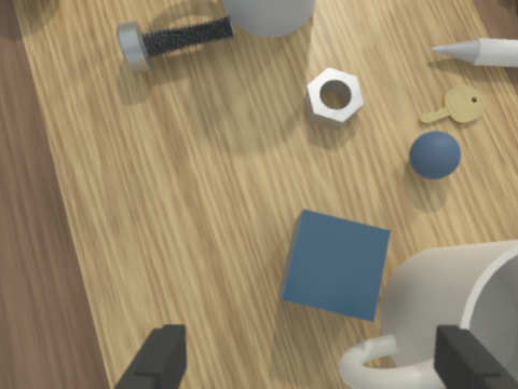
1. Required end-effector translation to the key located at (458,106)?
0.110 m to the right; 0.084 m up; 0.149 m forward
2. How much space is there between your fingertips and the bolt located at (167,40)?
0.199 m
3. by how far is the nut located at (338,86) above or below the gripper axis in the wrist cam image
0.096 m up
